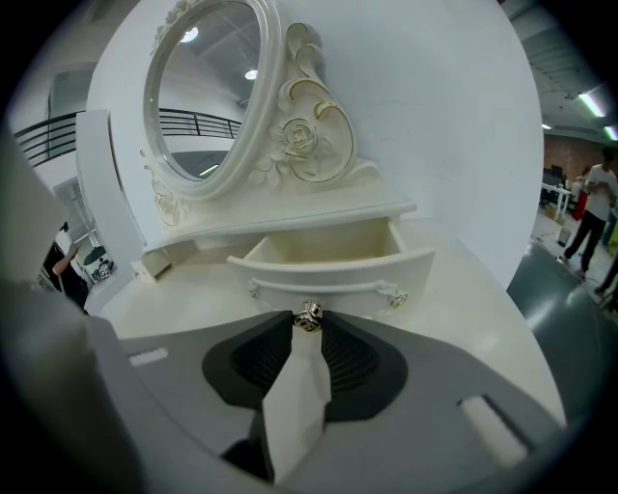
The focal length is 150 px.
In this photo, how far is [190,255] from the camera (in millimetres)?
394

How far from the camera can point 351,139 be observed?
0.197 m

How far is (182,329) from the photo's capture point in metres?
0.156

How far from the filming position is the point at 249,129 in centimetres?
21.0

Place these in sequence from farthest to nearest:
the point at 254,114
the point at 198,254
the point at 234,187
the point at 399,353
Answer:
the point at 198,254, the point at 234,187, the point at 254,114, the point at 399,353

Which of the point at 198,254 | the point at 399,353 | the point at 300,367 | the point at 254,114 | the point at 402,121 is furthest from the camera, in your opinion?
the point at 198,254

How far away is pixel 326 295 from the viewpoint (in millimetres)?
109

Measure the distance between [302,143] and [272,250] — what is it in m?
0.174

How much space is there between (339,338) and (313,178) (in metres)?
0.237

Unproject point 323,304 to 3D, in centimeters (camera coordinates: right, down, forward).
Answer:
(1.2, 4.9, 11.2)

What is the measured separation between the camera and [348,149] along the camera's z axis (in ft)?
0.672

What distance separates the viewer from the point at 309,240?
0.175 meters

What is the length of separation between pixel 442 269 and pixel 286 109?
0.335 meters

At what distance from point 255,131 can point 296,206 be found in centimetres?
16.8

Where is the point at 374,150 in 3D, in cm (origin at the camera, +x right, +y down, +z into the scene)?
(10.7, -15.2, 20.4)

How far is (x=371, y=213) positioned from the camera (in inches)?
5.09

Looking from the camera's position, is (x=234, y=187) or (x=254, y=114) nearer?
(x=254, y=114)

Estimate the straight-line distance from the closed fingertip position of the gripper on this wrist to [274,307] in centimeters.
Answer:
3.3

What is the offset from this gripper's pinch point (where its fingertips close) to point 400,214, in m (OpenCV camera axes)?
(0.096, -0.081, 0.021)

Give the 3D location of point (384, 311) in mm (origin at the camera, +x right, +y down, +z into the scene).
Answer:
(64, 57, 110)

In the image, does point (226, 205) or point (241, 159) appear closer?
point (241, 159)

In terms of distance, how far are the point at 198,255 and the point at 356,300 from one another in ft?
1.526

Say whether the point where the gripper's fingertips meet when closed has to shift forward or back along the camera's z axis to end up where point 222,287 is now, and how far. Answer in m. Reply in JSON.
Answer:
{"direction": "forward", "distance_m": 0.122}

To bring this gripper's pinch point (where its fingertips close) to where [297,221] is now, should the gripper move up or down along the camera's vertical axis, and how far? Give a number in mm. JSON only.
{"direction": "up", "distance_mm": 76}

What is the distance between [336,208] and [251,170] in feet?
0.696

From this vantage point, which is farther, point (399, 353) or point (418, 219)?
point (418, 219)

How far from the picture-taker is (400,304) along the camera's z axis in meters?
0.103
